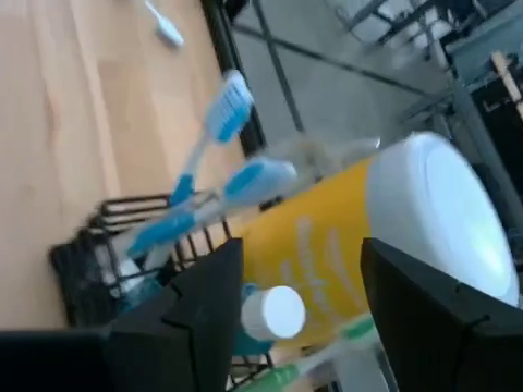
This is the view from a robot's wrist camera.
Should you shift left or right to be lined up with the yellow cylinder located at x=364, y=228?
right
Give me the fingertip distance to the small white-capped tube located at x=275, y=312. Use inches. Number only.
2.1
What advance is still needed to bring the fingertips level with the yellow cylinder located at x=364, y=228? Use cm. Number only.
6.2
